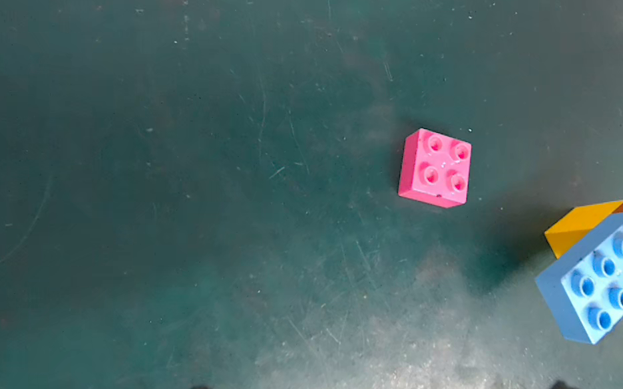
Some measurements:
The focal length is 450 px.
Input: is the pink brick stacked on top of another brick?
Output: no, the pink brick is sitting by itself on the surface.
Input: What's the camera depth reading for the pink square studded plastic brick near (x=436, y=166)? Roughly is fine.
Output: about 0.22 m
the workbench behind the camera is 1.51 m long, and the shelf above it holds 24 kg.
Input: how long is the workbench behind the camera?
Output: the workbench is 1.51 m long.
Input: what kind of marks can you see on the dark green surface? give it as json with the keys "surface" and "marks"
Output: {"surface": "dark green", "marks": "light scratches and small specks"}
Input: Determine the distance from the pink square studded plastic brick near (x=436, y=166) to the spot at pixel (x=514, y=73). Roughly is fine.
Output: about 0.10 m
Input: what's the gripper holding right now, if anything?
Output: nothing that i can see
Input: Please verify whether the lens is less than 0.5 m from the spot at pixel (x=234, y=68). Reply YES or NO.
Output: YES
